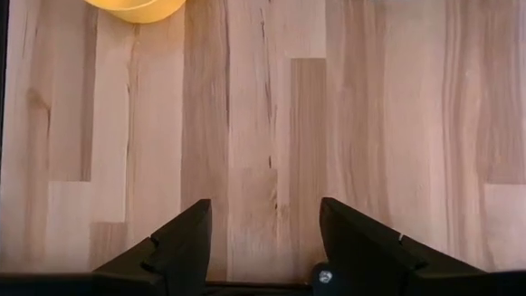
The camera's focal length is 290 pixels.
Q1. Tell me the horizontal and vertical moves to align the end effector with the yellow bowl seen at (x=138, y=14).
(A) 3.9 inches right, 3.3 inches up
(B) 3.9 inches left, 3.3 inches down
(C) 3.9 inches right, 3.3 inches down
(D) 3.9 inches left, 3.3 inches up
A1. D

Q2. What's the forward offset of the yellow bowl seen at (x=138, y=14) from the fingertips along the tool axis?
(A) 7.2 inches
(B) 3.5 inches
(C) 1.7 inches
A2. A

